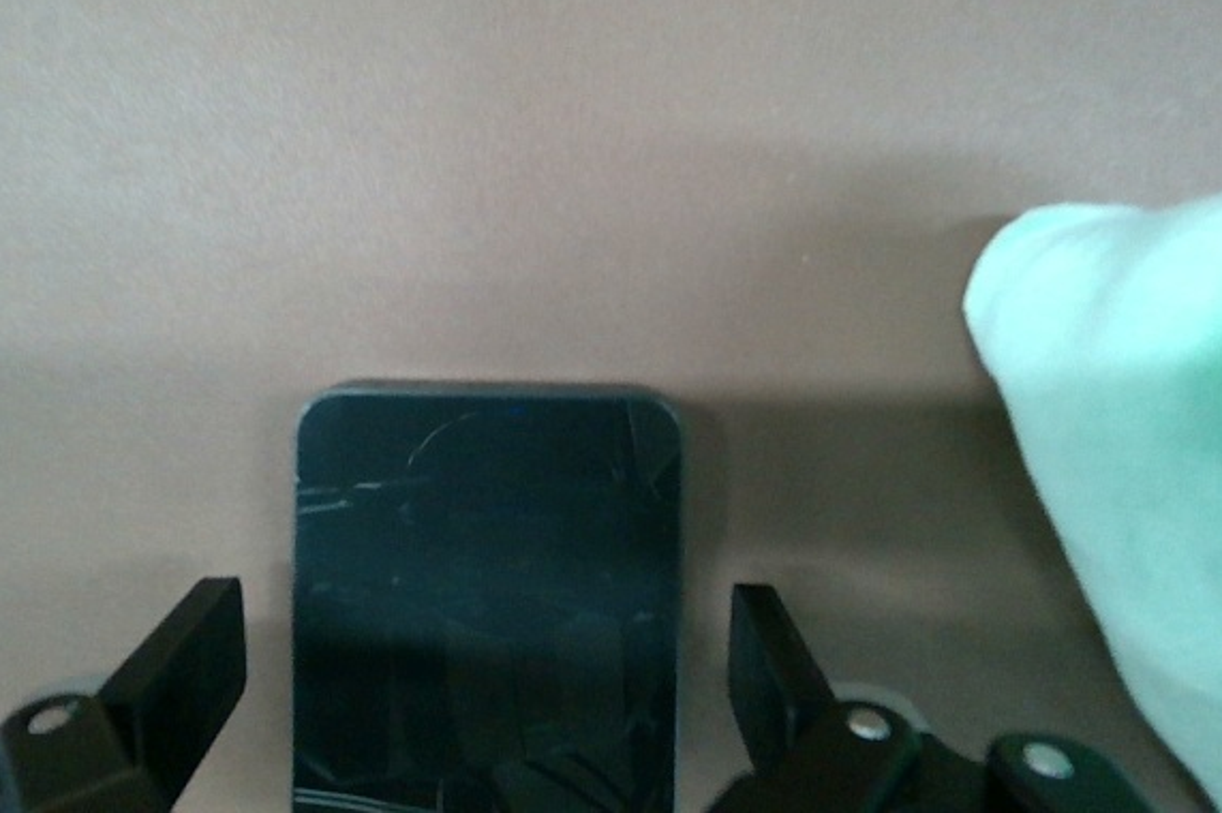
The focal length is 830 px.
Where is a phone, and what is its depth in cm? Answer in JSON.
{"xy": [489, 589], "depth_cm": 15.3}
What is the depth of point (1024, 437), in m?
0.14
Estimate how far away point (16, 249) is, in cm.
16.4
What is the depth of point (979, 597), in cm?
16.5
